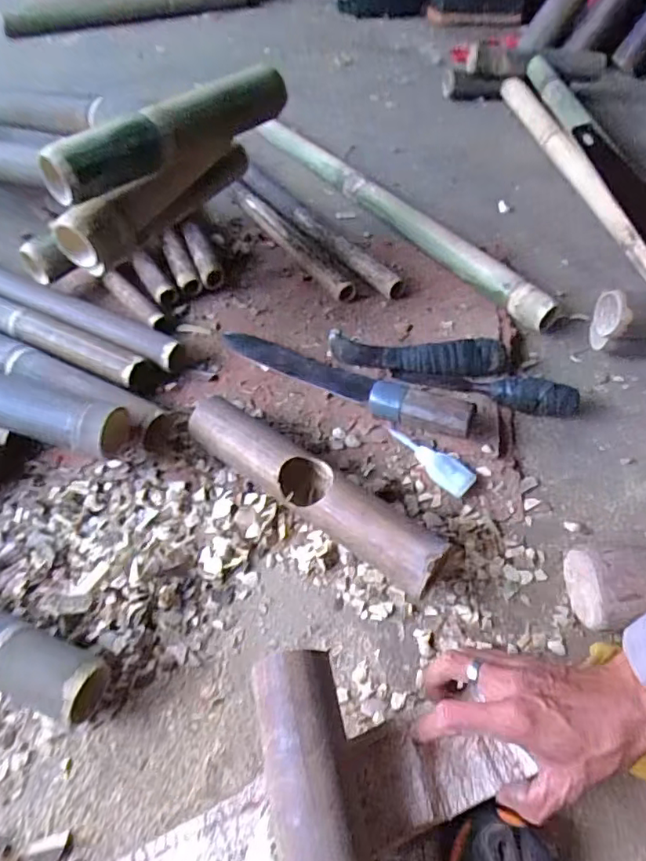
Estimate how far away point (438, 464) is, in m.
0.575
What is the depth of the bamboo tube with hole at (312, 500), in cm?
52.7
